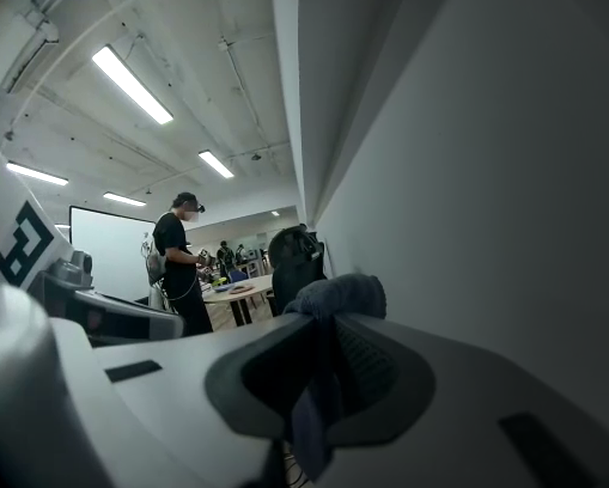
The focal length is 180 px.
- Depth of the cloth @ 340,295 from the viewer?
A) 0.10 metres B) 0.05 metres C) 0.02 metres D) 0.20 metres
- A) 0.10 metres
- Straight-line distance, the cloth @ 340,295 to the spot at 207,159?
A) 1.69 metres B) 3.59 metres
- B) 3.59 metres
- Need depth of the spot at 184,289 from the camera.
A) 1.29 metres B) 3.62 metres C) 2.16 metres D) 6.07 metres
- A) 1.29 metres
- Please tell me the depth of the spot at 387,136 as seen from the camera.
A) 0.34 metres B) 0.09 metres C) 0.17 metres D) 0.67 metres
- A) 0.34 metres
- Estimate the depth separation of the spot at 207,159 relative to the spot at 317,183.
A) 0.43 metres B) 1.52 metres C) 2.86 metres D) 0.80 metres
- B) 1.52 metres
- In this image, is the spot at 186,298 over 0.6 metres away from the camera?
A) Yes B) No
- A) Yes
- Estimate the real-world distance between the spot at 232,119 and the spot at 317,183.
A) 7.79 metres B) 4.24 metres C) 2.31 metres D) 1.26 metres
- C) 2.31 metres
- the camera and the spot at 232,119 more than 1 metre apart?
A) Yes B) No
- A) Yes
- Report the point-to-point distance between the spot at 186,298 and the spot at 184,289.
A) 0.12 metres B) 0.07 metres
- B) 0.07 metres
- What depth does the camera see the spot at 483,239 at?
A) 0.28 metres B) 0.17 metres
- B) 0.17 metres
